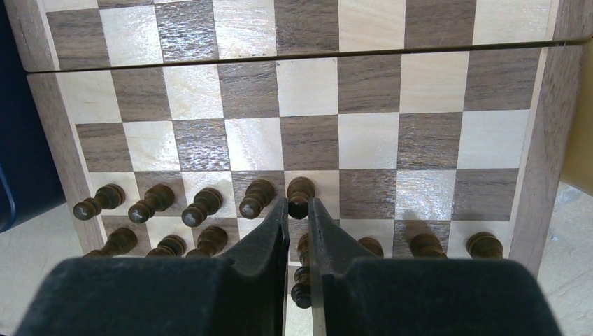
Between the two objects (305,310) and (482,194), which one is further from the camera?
(305,310)

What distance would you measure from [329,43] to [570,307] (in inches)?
9.20

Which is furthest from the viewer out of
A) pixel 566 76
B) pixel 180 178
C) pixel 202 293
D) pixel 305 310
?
pixel 305 310

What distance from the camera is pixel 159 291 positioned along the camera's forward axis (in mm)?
31

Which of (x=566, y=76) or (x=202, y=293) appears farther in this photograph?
(x=566, y=76)

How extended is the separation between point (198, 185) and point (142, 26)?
88mm

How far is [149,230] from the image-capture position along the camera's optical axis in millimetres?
194

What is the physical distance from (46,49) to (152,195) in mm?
97

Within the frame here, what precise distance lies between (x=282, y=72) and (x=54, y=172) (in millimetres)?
157

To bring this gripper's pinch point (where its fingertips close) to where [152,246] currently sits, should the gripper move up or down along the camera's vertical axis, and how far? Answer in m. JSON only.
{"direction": "down", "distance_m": 0.033}

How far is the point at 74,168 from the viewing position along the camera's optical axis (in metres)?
0.18

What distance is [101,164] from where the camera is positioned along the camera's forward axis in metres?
0.18

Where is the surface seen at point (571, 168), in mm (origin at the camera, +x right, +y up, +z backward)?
(135, 2, -150)

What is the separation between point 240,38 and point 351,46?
0.179ft

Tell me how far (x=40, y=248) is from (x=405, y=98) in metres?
0.29

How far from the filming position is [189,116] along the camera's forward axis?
0.545ft

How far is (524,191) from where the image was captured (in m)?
0.16

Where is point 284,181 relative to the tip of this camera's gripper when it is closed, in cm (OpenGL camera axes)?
(-0.8, 1.0, -2.2)

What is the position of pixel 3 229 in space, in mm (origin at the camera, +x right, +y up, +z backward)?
(-168, -32, -169)

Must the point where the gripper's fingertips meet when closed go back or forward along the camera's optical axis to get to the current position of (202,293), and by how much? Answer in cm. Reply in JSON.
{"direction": "back", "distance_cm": 11.8}

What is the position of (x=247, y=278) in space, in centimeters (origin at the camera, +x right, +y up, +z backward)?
(-0.8, -1.5, -4.3)

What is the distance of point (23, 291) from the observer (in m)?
0.26

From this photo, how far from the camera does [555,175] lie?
0.15 metres

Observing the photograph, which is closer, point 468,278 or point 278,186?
point 468,278

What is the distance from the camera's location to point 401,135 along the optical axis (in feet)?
0.51

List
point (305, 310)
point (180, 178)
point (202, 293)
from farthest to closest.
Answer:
1. point (305, 310)
2. point (180, 178)
3. point (202, 293)

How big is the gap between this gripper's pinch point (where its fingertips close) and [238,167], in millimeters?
45
